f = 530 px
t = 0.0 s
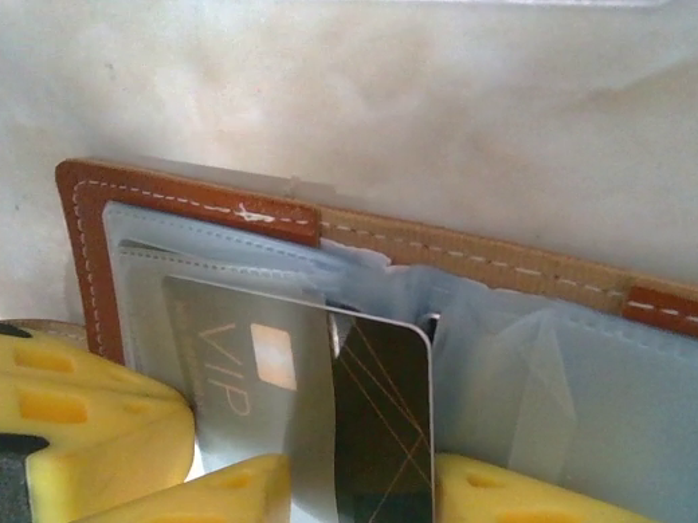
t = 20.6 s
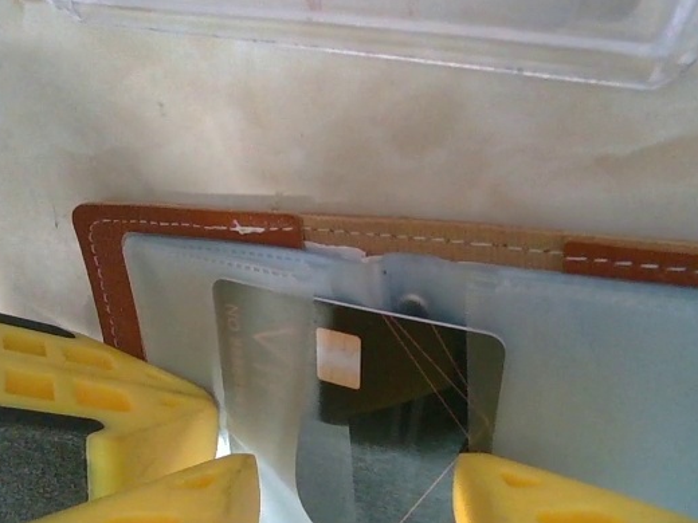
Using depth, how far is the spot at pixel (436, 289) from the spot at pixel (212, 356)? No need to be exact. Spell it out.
five centimetres
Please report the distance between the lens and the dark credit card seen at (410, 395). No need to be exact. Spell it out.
nine centimetres
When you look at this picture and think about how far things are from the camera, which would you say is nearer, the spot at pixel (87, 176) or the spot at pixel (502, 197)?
the spot at pixel (502, 197)
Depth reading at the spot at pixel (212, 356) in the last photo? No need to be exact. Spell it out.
eleven centimetres
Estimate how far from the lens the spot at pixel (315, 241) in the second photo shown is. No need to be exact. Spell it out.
ten centimetres
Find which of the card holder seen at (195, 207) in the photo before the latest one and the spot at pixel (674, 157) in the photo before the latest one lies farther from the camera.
the card holder seen at (195, 207) in the photo before the latest one
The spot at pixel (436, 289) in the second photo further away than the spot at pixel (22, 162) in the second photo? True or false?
false
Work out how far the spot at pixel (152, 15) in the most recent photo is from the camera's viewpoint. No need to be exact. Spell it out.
ten centimetres
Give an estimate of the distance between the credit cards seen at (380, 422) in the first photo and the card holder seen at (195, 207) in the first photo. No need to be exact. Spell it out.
five centimetres
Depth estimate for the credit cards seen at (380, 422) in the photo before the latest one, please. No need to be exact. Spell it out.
eight centimetres
